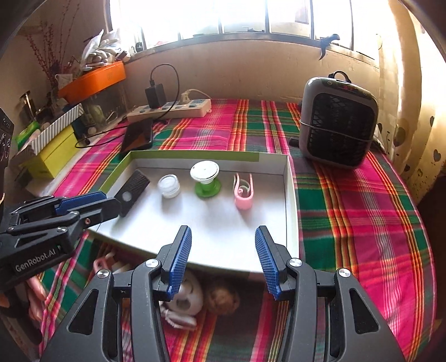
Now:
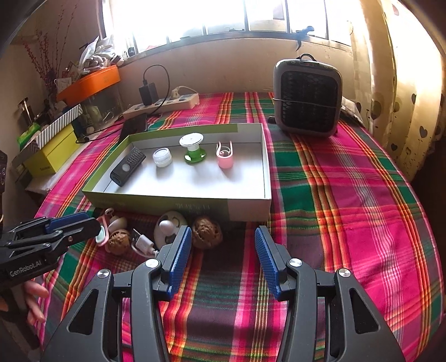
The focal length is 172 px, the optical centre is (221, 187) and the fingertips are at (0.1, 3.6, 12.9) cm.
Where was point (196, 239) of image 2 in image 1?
[212, 308]
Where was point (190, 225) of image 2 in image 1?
[203, 286]
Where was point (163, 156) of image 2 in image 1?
[170, 187]
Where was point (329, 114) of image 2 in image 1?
[361, 148]
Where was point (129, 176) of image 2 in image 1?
[131, 206]
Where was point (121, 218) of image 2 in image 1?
[125, 265]
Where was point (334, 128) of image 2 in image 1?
[362, 161]
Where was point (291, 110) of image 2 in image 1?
[320, 139]
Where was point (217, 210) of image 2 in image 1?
[235, 276]
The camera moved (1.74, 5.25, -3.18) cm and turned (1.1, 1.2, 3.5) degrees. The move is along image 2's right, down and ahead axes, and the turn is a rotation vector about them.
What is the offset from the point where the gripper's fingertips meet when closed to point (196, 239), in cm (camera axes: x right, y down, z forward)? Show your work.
In image 1: (212, 308)
Lens distortion: too large to triangulate
Depth by eye ~ 13.8 cm
Right of the camera ~ -2.1 cm
Down from the camera ~ 4.3 cm
From the fingertips = (right, down, depth) - fingertips = (-2.1, 4.3, 13.8) - (0.1, 3.6, 12.9) = (-2.2, 0.7, 0.9) cm
If I closed now, would that point be between the fingertips? maybe
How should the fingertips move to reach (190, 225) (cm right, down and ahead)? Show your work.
In image 1: (203, 286)
Lens distortion: too large to triangulate
Depth by eye ~ 16.1 cm
Right of the camera ~ -3.0 cm
Down from the camera ~ 3.7 cm
From the fingertips = (right, down, depth) - fingertips = (-3.0, 3.7, 16.1) - (0.1, 3.6, 12.9) = (-3.1, 0.1, 3.2) cm
If I closed now, would that point be between the fingertips? no
